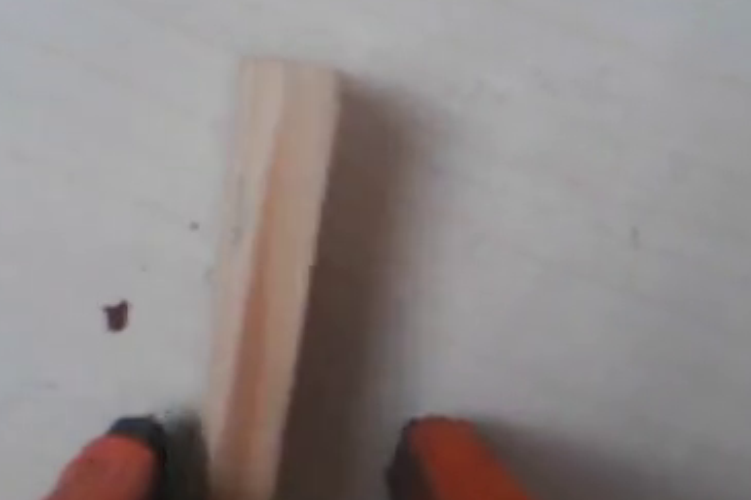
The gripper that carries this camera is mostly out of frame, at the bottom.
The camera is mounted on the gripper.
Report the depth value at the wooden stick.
Estimated at 9.6 cm.
